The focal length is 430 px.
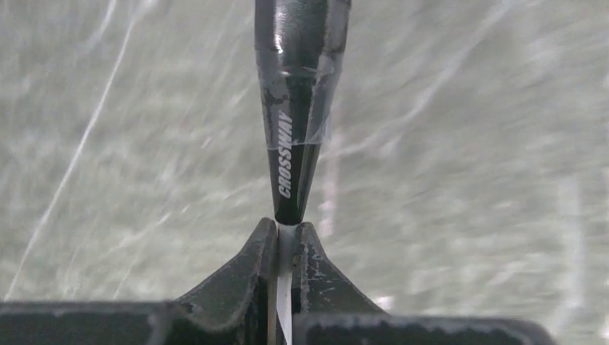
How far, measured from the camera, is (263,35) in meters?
0.118

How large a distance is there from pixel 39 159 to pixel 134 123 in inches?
3.05

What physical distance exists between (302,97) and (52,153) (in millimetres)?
283

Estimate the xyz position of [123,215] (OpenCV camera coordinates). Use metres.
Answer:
(-0.136, 0.032, 0.327)

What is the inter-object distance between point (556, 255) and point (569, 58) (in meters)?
0.154

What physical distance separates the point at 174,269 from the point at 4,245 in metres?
0.130

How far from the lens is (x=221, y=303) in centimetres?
7.8

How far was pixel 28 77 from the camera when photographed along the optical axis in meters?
0.332

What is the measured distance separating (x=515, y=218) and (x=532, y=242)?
2.3cm

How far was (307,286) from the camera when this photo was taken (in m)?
0.088

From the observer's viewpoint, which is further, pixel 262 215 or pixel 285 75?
pixel 262 215

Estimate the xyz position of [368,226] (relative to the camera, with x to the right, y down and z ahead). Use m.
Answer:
(0.049, 0.041, 0.328)

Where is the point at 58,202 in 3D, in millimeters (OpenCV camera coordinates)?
(-186, 23, 328)

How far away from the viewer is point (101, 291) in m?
0.325

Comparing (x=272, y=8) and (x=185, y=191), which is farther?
(x=185, y=191)

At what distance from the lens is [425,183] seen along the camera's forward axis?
330 millimetres

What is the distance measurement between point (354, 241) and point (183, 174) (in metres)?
0.140

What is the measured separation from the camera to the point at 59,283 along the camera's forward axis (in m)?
0.325

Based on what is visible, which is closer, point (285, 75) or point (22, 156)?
point (285, 75)

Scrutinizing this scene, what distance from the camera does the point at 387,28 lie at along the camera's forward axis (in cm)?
33.5

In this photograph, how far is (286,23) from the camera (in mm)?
114
